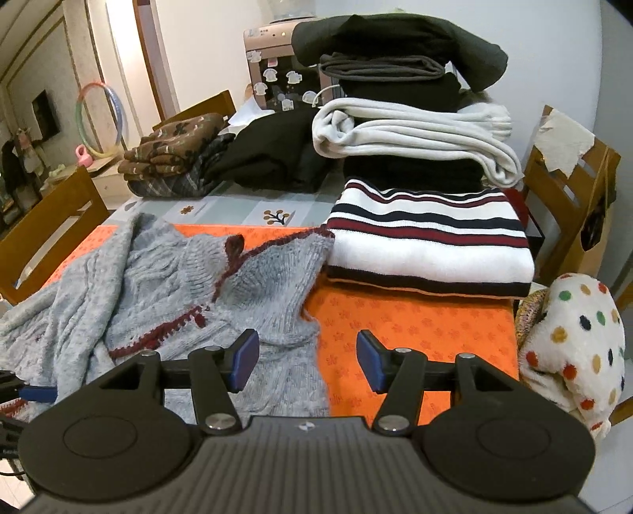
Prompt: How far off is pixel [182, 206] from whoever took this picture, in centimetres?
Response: 55.5cm

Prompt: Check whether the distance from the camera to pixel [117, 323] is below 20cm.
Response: no

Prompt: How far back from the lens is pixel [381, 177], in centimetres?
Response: 40.3cm

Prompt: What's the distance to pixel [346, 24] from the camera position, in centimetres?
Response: 31.8cm

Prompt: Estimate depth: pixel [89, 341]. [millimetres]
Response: 272mm

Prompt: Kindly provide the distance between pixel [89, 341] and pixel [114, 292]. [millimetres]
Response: 85mm

